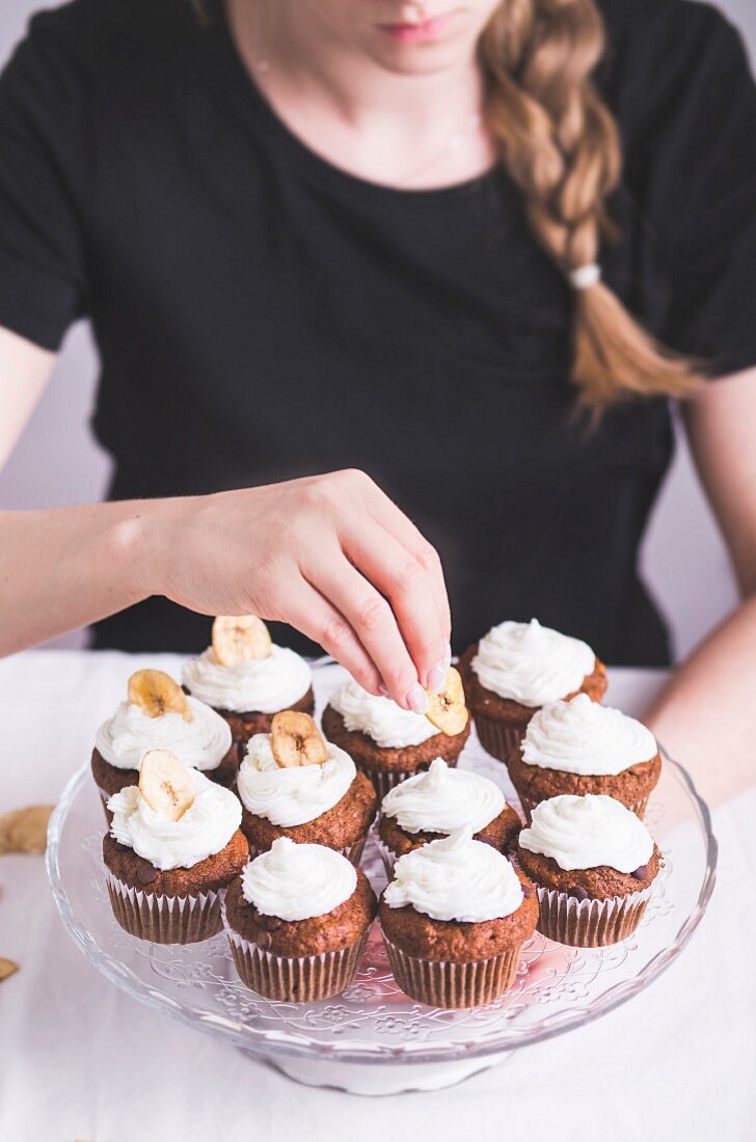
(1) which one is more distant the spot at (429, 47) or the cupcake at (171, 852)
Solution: the spot at (429, 47)
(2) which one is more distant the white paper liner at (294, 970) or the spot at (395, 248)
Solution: the spot at (395, 248)
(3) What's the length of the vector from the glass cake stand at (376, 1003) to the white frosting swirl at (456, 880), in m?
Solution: ~0.066 m
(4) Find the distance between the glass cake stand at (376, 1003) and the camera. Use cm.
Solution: ~81.2 cm
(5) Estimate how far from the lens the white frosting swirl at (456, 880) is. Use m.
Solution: ~0.805 m
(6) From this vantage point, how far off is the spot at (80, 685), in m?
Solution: ~1.068 m
